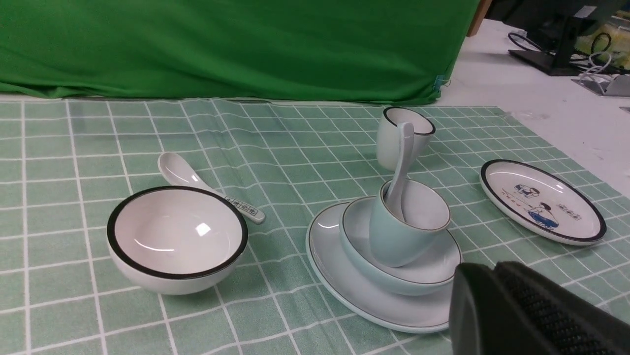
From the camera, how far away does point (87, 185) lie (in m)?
0.464

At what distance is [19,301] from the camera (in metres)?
0.344

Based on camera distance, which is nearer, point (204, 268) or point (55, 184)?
point (204, 268)

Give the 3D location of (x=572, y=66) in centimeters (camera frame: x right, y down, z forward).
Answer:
(81.1, -37.0, 141.5)

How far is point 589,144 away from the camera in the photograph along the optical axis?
3.188 ft

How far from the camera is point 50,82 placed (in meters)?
0.573

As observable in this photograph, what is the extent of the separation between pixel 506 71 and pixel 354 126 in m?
0.745

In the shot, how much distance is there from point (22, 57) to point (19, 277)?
0.317 meters

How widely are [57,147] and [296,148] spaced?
292mm

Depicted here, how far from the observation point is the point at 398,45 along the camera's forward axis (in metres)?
0.786

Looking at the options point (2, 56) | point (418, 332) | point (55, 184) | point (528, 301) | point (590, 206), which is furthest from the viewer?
point (590, 206)

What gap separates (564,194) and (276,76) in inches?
19.54

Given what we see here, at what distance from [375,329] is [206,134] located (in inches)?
13.24

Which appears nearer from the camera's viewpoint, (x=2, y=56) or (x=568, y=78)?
(x=2, y=56)

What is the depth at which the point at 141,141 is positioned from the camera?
547mm

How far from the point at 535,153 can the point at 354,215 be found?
1.767ft

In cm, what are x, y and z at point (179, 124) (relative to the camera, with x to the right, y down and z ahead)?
(-18.4, -7.8, 59.7)

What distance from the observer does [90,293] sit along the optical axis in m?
0.366

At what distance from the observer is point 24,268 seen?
368 millimetres

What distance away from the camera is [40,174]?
459mm

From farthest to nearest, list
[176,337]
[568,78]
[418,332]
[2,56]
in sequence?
[568,78], [2,56], [418,332], [176,337]

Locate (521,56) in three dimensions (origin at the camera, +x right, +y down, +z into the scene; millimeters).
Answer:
(653, -401, 1422)

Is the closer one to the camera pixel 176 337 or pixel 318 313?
pixel 176 337
